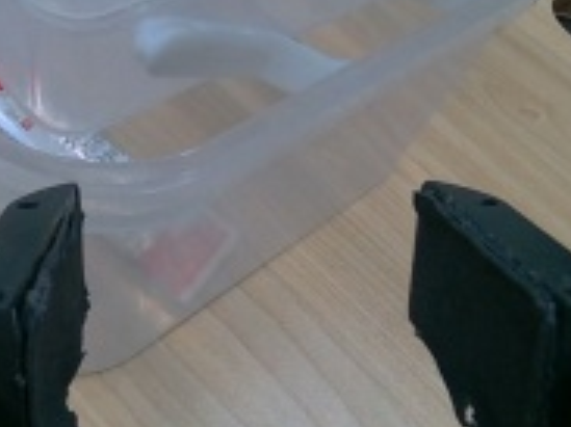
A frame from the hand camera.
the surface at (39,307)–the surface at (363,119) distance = 0.139 m
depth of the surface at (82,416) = 0.186 m
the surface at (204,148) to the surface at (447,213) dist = 0.049 m
